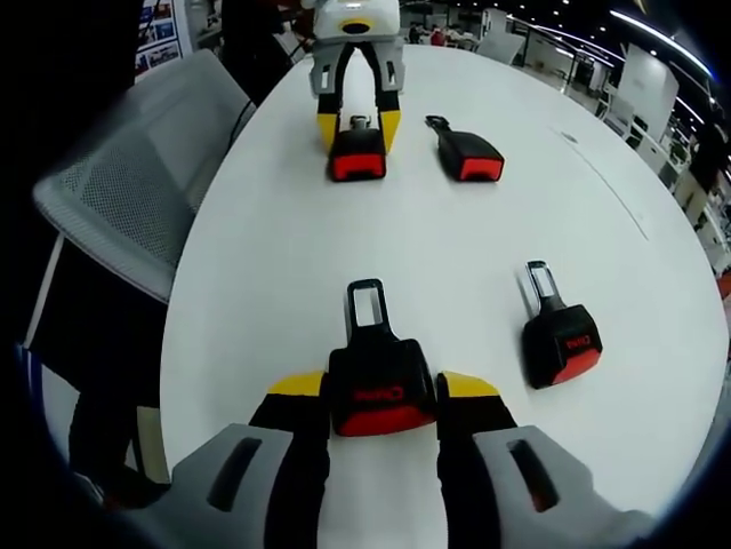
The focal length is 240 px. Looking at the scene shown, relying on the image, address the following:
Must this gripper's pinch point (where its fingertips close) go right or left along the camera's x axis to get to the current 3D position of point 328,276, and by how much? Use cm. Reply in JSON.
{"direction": "left", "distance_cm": 3.4}

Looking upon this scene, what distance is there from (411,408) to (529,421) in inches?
3.30

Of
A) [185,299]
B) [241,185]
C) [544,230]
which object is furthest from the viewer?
[241,185]

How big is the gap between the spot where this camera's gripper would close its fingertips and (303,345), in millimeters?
50

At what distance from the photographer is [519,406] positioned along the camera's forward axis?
0.356 feet

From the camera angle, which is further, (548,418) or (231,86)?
(231,86)

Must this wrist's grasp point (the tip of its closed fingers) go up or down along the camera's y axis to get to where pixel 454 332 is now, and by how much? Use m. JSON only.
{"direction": "up", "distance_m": 0.024}

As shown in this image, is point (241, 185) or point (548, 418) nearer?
point (548, 418)

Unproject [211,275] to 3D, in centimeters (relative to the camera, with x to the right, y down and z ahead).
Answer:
(-13.0, 0.5, 16.4)

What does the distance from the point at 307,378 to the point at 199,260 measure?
0.511ft

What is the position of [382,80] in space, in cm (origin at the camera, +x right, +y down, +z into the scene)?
(0.9, -18.8, 18.8)

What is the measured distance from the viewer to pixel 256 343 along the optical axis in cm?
13.5

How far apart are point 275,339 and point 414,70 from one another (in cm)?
73.8

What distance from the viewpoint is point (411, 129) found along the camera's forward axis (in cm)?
27.6

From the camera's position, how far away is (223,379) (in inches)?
4.78

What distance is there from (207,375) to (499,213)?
0.863ft

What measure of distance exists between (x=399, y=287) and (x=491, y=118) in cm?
36.2

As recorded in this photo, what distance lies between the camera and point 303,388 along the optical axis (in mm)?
88

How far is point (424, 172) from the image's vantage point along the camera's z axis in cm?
22.2

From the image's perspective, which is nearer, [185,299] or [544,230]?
[185,299]

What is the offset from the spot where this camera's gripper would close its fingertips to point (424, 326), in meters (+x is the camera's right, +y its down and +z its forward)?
(0.026, -0.028, 0.015)

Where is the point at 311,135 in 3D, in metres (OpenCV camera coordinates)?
(-0.082, -0.176, 0.277)

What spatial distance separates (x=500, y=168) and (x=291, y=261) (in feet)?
0.681

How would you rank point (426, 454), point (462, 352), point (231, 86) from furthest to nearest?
point (231, 86), point (462, 352), point (426, 454)

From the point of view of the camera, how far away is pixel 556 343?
0.104 meters

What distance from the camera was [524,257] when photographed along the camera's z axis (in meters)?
0.165

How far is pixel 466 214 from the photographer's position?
190mm
